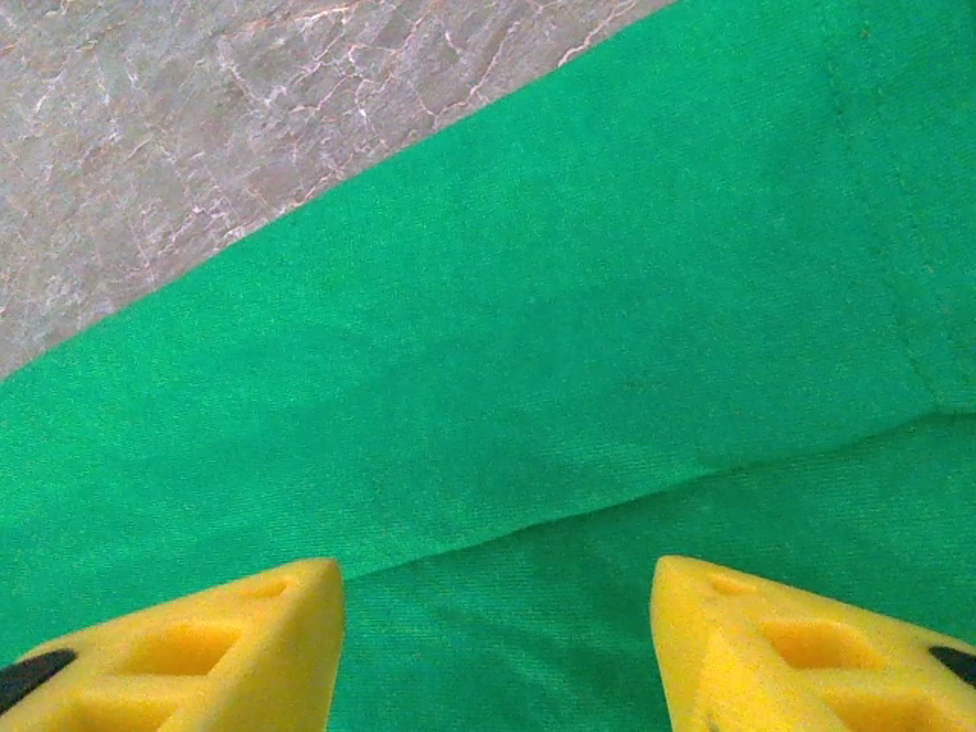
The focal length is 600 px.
Operator check: the green cloth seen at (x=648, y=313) left or right of TCP?
right
Estimate the vertical offset, in the gripper frame, from the end-effector axis to the green cloth. Report lengths in cm. Count down as positive.
-3.2
Quick check: fingertips to the green cloth, along the approach axis, how far? Report lengths in cm.
3.5
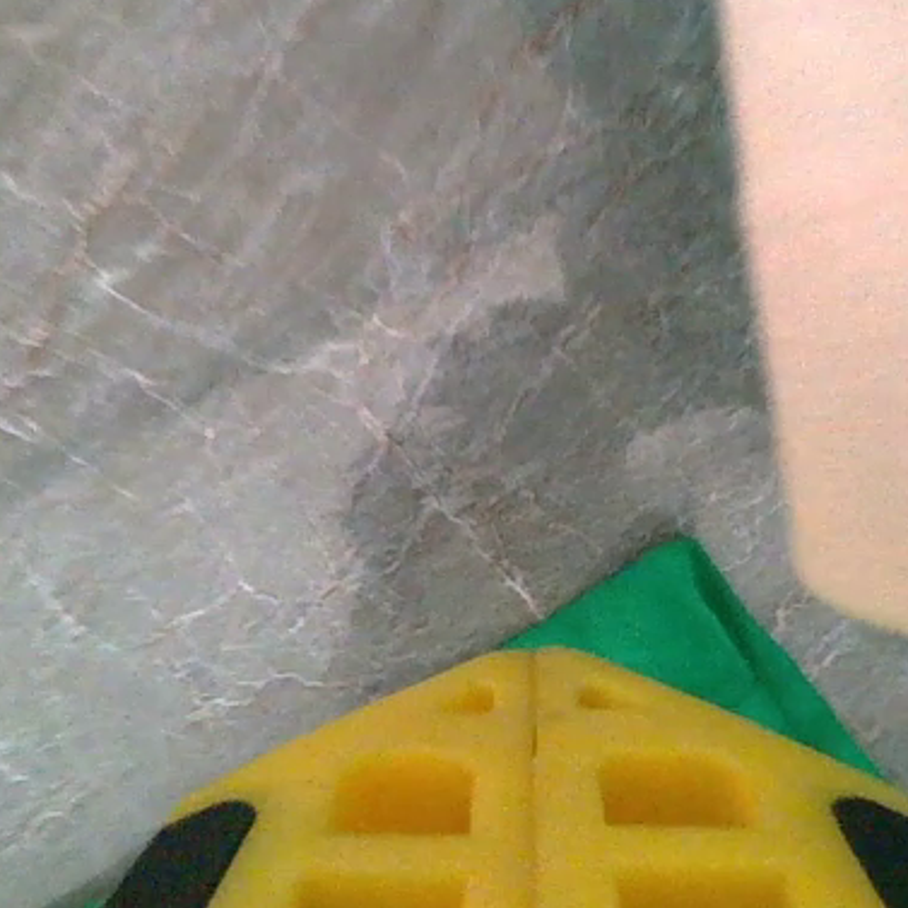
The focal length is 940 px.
Operator check: the green cloth seen at (x=668, y=620) left or right of TCP?
right
Quick check: fingertips to the green cloth seen at (x=668, y=620), along the approach axis, how far? Report lengths in cm.
3.9
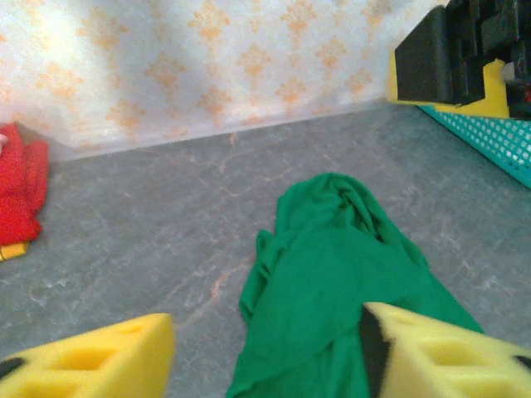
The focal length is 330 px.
Operator check: the green fabric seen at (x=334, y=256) left or right of TCP?
right
Quick check: fingertips to the green fabric, along the approach axis, how far? Report lengths in cm.
19.8
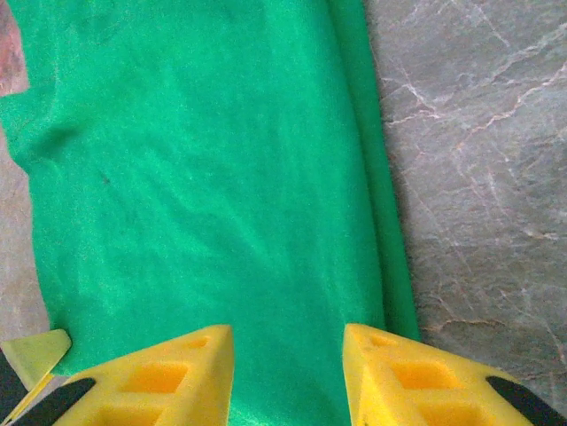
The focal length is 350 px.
Operator check: the green cloth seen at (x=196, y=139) left or right of TCP?
left
Quick check: fingertips to the green cloth, along the approach axis, how far? Report lengths in cm.
8.6
